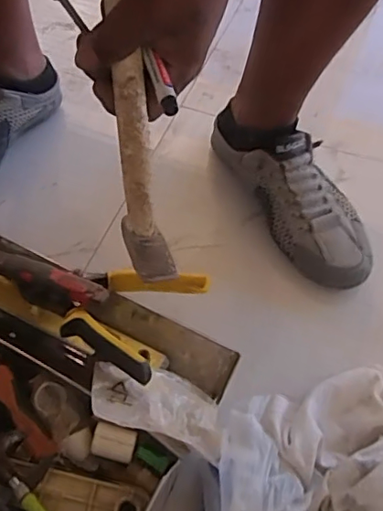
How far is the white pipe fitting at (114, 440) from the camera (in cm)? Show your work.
Endpoints: (92, 437), (134, 448)
Physical span ≈ 3.8 cm
Apparent span = √((134 − 92)² + (448 − 437)²) = 43 px
Focal length ≈ 540 px
Depth = focal length × physical span / apparent span = 540 × 3.8 / 43 = 47.7 cm
